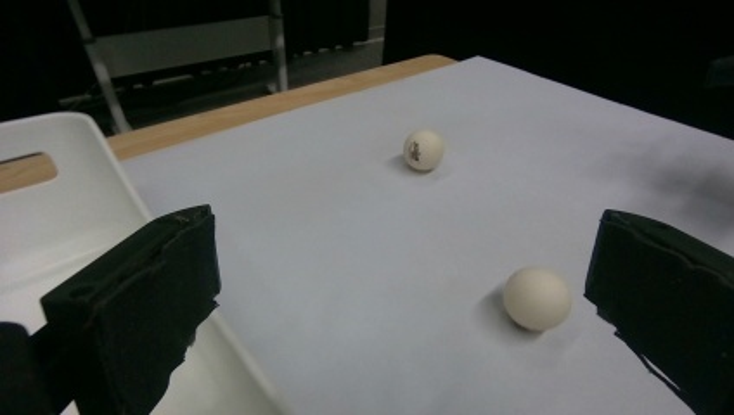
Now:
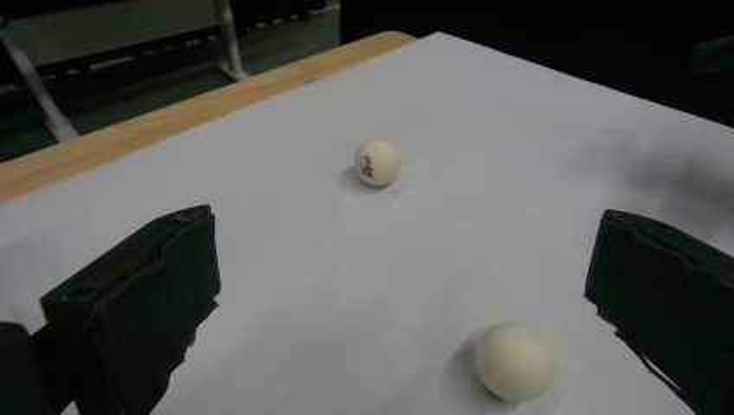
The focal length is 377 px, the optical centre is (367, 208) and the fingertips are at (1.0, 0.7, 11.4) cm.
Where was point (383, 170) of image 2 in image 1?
[428, 155]
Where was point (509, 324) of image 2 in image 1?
[531, 268]
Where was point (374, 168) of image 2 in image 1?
[421, 153]
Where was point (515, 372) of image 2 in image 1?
[536, 302]
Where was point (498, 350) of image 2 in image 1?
[521, 285]
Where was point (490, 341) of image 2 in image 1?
[515, 280]
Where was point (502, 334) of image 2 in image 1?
[525, 274]
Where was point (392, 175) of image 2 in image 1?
[435, 161]
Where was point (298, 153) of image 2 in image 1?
[352, 142]
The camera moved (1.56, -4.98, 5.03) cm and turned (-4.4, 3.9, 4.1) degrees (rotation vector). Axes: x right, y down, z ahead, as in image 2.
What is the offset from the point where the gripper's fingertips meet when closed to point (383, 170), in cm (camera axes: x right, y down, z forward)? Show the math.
In image 1: (428, 155)
Lens distortion: small
Corrected for the turn = (428, 155) rotated by (4.4, -3.9, -4.1) degrees = (398, 122)
Parallax in y = 122 - 170 = -48 px
Pixels from centre = 122 - 208 = -86 px
Depth = (focal length · move down - pixels from centre · move ahead) / parallax = (377 · (-4.98) - (-86) · 5.03) / (-48) = (-1877.46 - (-432.58)) / (-48) = -1444.88 / (-48) = 30.1 cm
Right of the camera = (x - centre x) · depth / focal length = (383 - 367) · 30.1 / 377 = 1.3 cm
Down from the camera = (y - centre y) · depth / focal length = (170 - 208) · 30.1 / 377 = -3.0 cm
From the fingertips = (right, down, depth) - fingertips = (1.3, -3.0, 30.1) - (1.0, 0.7, 11.4) = (0.3, -3.7, 18.7) cm
Between the fingers? no
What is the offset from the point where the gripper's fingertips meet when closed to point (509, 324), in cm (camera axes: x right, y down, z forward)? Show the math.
In image 1: (531, 268)
Lens distortion: small
Corrected for the turn = (531, 268) rotated by (4.4, -3.9, -4.1) degrees = (503, 227)
Parallax in y = 227 - 324 = -97 px
Pixels from centre = 227 - 208 = 19 px
Depth = (focal length · move down - pixels from centre · move ahead) / parallax = (377 · (-4.98) - 19 · 5.03) / (-97) = (-1877.46 - 95.57) / (-97) = -1973.03 / (-97) = 20.3 cm
Right of the camera = (x - centre x) · depth / focal length = (509 - 367) · 20.3 / 377 = 7.6 cm
Down from the camera = (y - centre y) · depth / focal length = (324 - 208) · 20.3 / 377 = 6.2 cm
From the fingertips = (right, down, depth) - fingertips = (7.6, 6.2, 20.3) - (1.0, 0.7, 11.4) = (6.6, 5.5, 8.9) cm
Between the fingers? no
